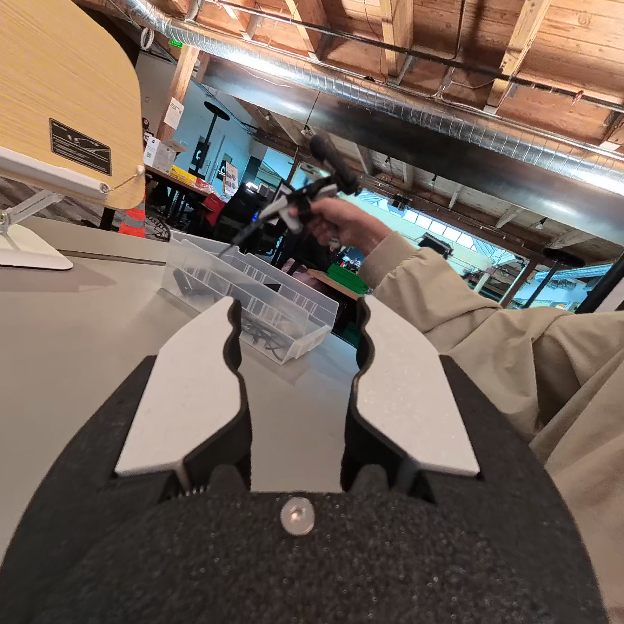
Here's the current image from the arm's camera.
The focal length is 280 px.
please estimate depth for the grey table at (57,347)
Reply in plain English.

Around 257 mm.

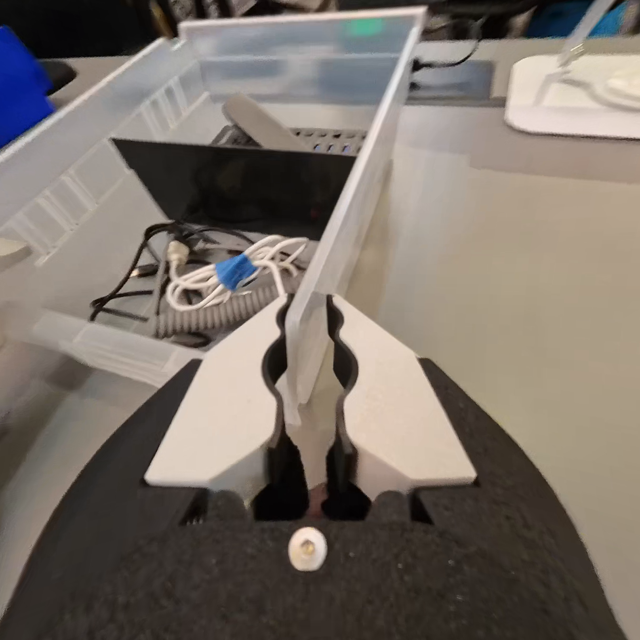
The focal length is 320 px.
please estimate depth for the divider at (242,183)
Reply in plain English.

Around 232 mm.

